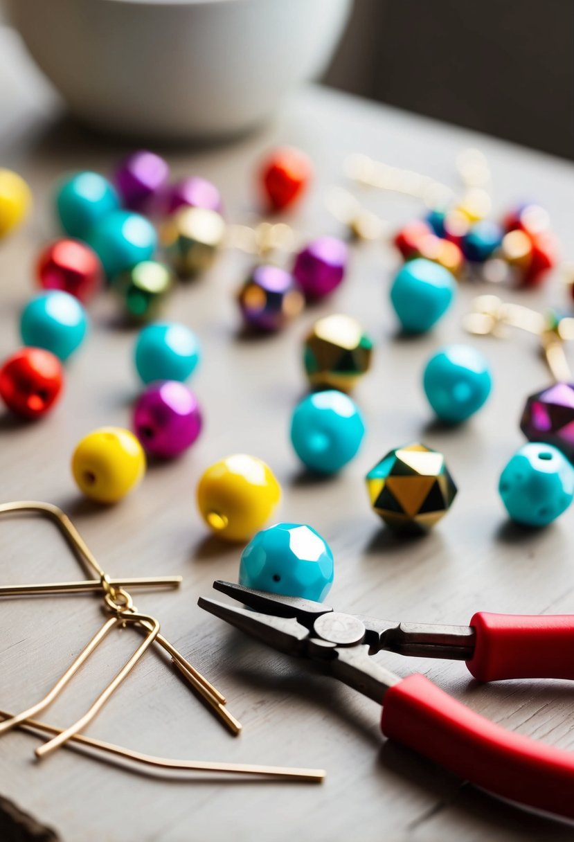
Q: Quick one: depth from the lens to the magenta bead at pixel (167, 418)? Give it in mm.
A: Roughly 224 mm.
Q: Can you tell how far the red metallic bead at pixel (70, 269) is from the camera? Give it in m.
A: The depth is 0.259 m.
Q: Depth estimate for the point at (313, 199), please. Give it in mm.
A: Maybe 297 mm.
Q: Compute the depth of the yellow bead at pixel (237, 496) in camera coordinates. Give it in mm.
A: Its depth is about 209 mm.
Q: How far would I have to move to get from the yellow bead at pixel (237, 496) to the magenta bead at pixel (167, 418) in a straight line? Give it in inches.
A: About 0.9 in, straight-line.
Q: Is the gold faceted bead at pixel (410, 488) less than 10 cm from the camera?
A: no
